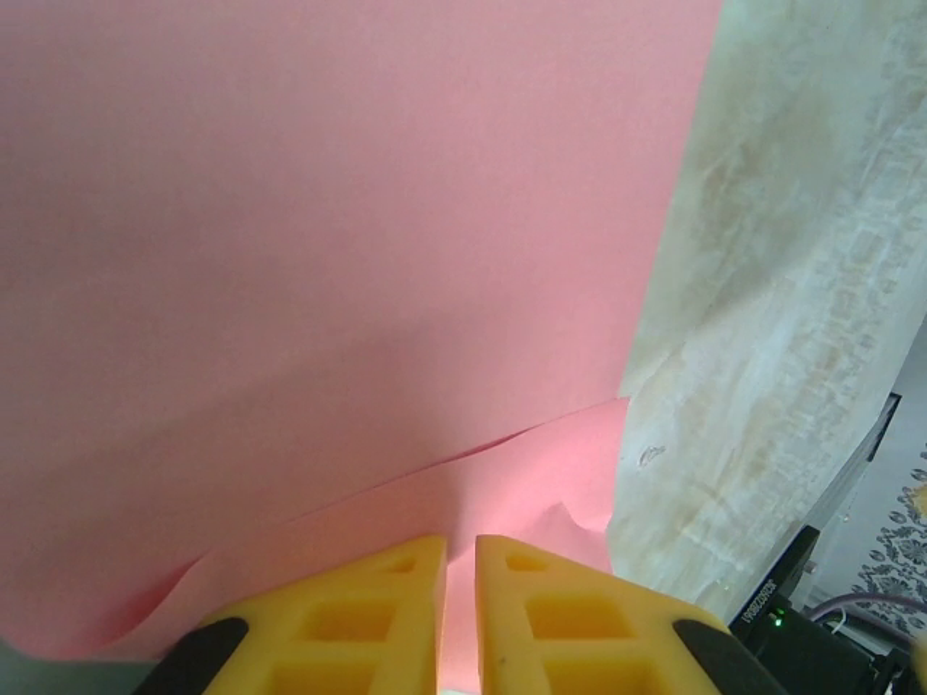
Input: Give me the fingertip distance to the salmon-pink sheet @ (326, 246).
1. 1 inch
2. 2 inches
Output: 2
